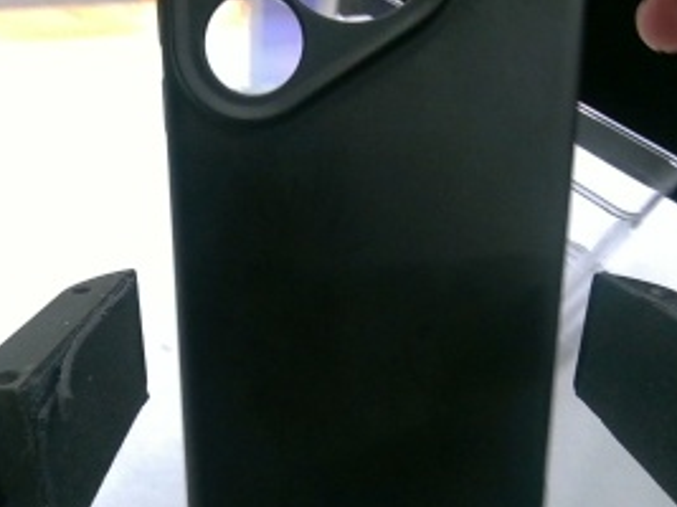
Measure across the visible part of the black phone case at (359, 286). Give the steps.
True size ≈ 6.9 cm
Edges: (178, 286), (559, 286)
Size in pixels = 559 − 178 = 381 px
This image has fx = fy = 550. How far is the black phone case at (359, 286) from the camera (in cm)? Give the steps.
Distance from the camera = focal length × true size / size in pixels = 550 × 6.9 / 381 = 10.0 cm
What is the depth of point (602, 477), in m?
0.226
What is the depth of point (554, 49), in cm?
9.2
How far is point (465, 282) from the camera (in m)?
0.094
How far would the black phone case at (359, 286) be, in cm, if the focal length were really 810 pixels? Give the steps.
Distance from the camera = focal length × true size / size in pixels = 810 × 6.9 / 381 = 14.7 cm
